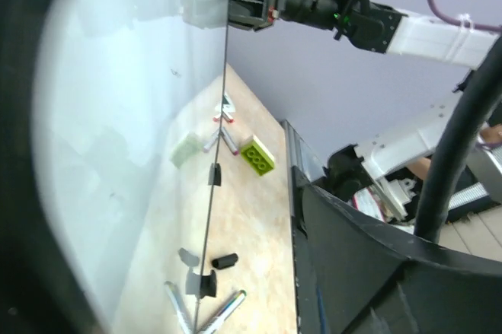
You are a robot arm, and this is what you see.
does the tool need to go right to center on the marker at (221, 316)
yes
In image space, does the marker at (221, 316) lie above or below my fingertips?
below
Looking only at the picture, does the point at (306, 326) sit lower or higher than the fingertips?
lower
